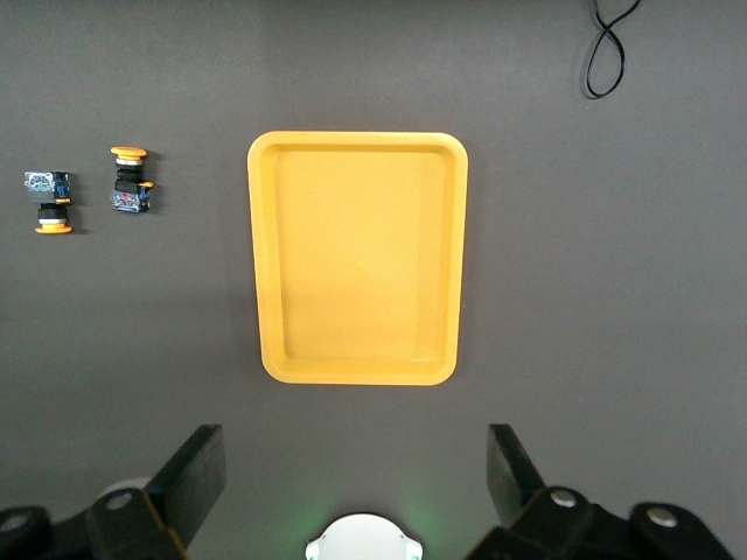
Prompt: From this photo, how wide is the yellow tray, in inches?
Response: 10.4 in

